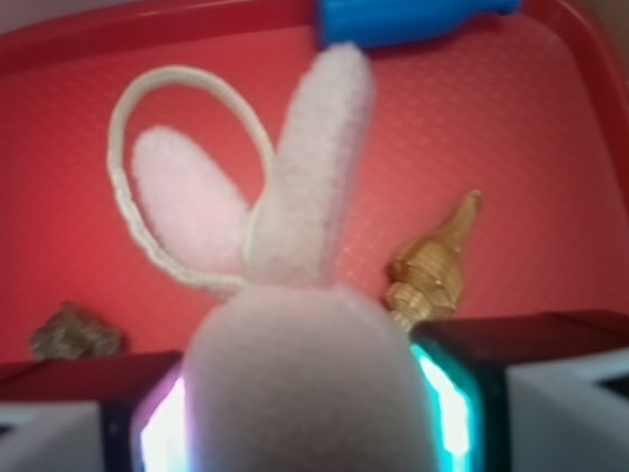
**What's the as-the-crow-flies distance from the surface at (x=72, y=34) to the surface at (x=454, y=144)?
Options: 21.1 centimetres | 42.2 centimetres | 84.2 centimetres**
21.1 centimetres

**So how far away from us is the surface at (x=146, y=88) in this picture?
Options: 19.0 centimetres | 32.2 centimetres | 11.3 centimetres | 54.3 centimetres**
19.0 centimetres

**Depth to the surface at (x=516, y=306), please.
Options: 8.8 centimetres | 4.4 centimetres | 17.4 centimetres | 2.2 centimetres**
17.4 centimetres

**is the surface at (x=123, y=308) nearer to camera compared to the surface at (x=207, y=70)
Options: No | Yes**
Yes

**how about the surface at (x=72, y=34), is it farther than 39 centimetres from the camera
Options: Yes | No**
No

